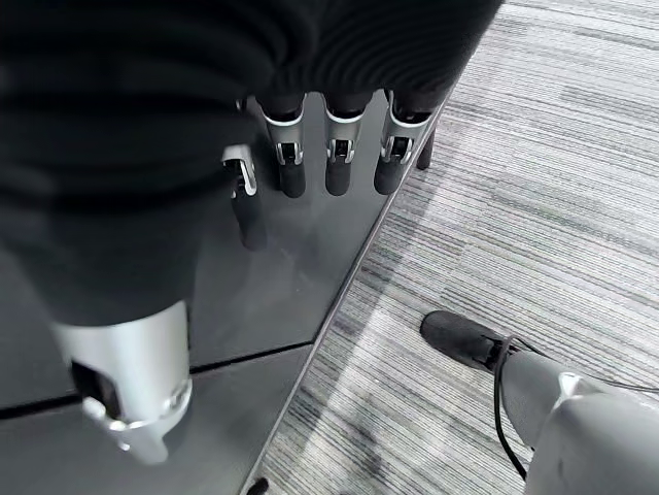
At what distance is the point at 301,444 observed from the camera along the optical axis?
0.590 meters

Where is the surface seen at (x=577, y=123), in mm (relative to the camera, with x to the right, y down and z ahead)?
(446, -234, 552)

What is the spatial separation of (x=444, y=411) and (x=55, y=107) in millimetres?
605

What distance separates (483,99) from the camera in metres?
0.611

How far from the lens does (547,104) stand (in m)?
0.573

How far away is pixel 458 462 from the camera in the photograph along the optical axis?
512 millimetres

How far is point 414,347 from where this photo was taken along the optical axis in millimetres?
562

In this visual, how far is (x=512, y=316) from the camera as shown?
52.6cm

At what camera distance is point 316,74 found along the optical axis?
0.227 feet

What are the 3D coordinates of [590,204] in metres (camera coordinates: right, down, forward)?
(0.444, -0.092, 0.523)

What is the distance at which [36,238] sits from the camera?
52mm

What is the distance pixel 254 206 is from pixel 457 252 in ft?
1.632

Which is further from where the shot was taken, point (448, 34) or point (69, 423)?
point (69, 423)

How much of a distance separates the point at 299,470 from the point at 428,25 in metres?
0.667

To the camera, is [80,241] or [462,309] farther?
[462,309]

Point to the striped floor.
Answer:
(536, 186)

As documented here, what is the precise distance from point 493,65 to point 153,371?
0.769 m

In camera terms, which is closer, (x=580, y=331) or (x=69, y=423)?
(x=69, y=423)
